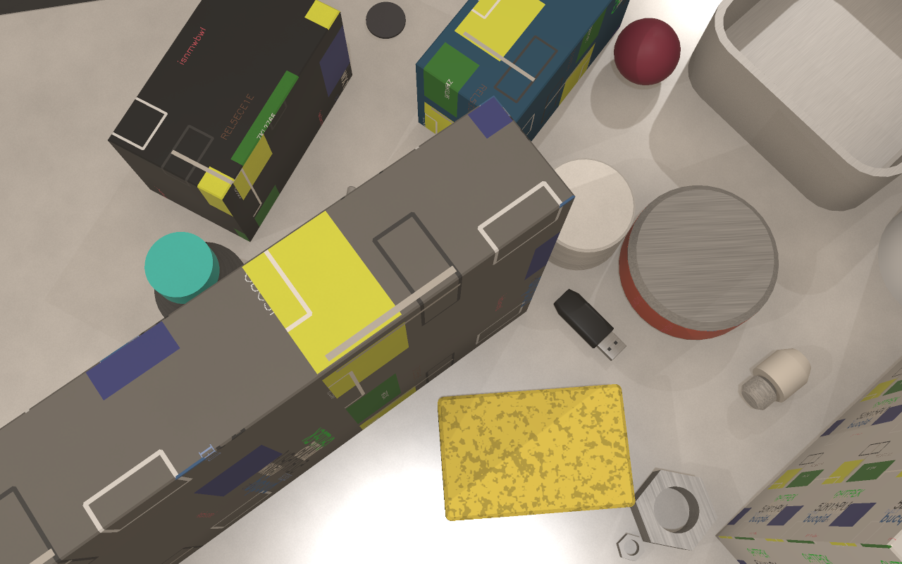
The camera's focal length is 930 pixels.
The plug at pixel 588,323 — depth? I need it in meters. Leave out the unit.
0.538
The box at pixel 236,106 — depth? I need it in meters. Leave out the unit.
0.493
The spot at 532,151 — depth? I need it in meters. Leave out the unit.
0.356
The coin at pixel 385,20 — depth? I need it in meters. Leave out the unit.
0.590
